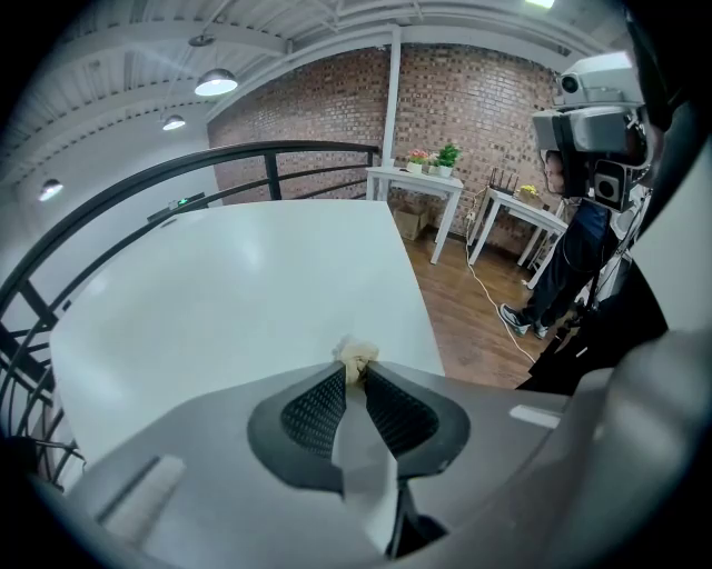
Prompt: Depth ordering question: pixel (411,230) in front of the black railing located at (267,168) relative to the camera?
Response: nope

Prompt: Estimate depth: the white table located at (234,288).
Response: about 179 millimetres

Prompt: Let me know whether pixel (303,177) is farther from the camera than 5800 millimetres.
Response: nope

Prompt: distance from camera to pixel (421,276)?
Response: about 1429 millimetres

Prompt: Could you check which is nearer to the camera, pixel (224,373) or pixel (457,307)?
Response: pixel (224,373)

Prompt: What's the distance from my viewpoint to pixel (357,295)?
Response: about 176 millimetres

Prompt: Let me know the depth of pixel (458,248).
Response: about 1832 millimetres

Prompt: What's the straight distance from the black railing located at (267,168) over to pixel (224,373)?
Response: about 1188 millimetres

